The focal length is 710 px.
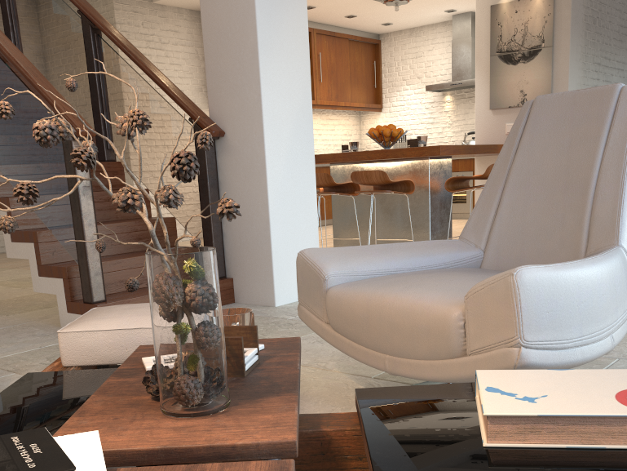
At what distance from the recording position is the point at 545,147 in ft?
8.22

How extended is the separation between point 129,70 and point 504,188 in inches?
120

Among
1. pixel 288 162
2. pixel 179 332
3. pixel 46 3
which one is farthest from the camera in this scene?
pixel 46 3

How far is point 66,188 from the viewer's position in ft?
12.6

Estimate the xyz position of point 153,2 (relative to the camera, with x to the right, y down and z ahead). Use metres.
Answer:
(-1.89, -2.70, 8.94)

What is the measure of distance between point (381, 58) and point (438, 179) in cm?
622

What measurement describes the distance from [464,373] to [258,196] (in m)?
2.63

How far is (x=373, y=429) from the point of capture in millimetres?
1182

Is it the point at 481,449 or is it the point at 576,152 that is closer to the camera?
the point at 481,449

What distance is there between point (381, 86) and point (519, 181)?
955 cm

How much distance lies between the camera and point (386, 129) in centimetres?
621

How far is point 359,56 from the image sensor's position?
11.5 meters

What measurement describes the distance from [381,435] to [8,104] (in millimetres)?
868

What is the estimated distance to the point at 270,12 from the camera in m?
4.24

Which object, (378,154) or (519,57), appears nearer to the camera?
(378,154)

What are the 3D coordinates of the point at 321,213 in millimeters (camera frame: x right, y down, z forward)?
(118, -304, 10495)

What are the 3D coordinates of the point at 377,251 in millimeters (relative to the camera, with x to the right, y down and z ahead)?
(224, 59, 2534)

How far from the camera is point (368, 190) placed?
20.8 ft

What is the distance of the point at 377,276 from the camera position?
8.05ft

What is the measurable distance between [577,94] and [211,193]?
2.47m

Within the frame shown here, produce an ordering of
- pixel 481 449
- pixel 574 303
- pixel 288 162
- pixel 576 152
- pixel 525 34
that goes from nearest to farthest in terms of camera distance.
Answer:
1. pixel 481 449
2. pixel 574 303
3. pixel 576 152
4. pixel 288 162
5. pixel 525 34

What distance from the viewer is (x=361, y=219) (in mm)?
6403

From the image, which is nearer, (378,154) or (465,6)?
(378,154)
